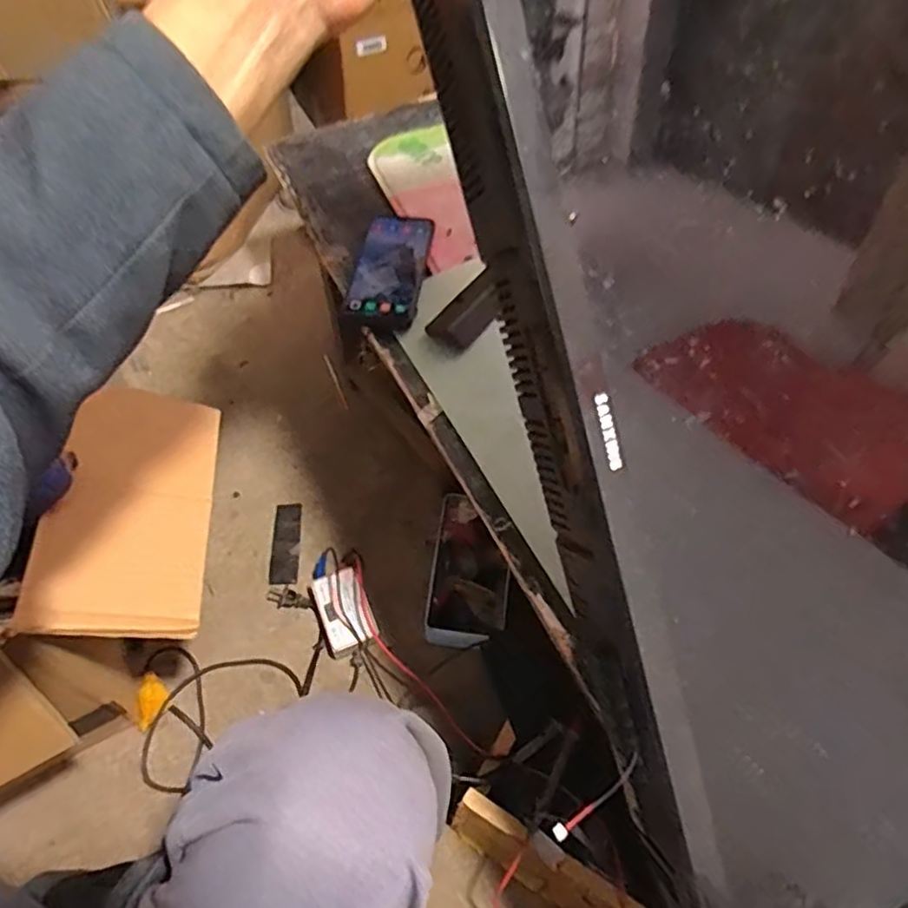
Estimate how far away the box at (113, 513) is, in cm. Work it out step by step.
Opposite edges: (113, 385), (113, 639)
Physical size parallel to the image plane ≈ 22.9 cm
Size in pixels = 639 - 385 = 254 px
Focal length ≈ 650 px
Distance from the camera = focal length × physical size / size in pixels = 650 × 22.9 / 254 = 58.6 cm
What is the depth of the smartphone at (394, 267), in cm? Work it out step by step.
Opposite edges: (403, 217), (374, 330)
Physical size parallel to the image plane ≈ 12.9 cm
Size in pixels = √((403 - 374)² + (330 - 217)²) = 117 px
Distance from the camera = focal length × physical size / size in pixels = 650 × 12.9 / 117 = 71.7 cm
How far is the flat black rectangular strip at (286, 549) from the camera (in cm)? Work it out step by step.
Opposite edges: (289, 503), (282, 585)
Physical size parallel to the image plane ≈ 10.8 cm
Size in pixels = √((289 - 282)² + (585 - 503)²) = 82 px
Distance from the camera = focal length × physical size / size in pixels = 650 × 10.8 / 82 = 85.6 cm
